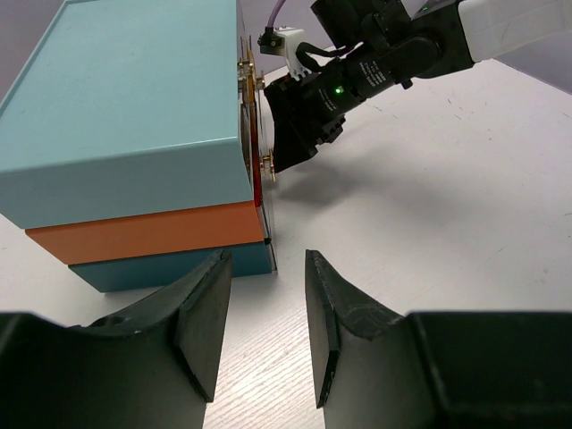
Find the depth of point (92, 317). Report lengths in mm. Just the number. 447
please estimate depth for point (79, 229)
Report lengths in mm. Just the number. 339
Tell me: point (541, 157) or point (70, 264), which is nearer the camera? point (70, 264)
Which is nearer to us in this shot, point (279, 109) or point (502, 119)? point (279, 109)
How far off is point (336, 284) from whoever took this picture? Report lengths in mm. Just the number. 102
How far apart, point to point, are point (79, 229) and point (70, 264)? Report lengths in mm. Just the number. 78
